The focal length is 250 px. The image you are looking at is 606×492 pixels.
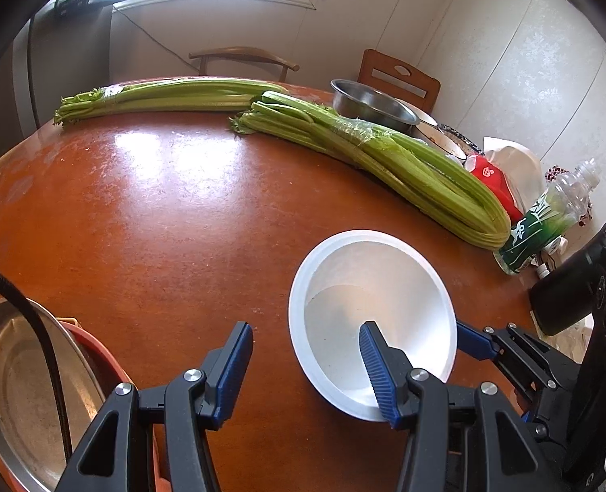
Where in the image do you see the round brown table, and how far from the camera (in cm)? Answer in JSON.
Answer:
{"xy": [157, 206], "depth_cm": 19.1}

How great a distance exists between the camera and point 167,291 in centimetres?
15.2

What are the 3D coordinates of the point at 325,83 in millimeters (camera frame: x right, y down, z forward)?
(107, -815, 1035)

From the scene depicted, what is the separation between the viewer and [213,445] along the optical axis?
0.334 feet

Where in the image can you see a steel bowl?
(371, 102)

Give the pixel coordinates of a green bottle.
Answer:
[548, 219]

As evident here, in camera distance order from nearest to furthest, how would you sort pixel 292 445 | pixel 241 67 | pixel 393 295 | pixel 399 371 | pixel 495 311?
1. pixel 399 371
2. pixel 292 445
3. pixel 393 295
4. pixel 495 311
5. pixel 241 67

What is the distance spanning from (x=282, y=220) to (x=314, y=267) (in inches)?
3.93

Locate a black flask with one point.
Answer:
(576, 275)

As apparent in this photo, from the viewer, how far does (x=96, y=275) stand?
139 millimetres

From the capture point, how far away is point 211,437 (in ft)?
0.344

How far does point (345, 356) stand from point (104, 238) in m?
0.210

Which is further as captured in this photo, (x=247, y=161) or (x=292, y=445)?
(x=247, y=161)

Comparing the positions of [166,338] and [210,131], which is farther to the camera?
[210,131]

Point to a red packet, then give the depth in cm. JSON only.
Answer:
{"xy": [491, 182], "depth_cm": 29.2}

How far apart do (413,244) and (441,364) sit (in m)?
0.156

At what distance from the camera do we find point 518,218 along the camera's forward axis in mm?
272

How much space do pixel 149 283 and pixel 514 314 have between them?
1.361 feet

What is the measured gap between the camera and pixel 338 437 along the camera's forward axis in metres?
0.122

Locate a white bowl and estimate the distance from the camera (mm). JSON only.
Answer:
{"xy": [371, 299], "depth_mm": 167}

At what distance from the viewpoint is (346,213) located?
24.7 cm

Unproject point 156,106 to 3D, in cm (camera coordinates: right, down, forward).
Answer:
(-21.8, -21.2, 27.8)

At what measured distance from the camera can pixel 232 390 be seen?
0.078 meters
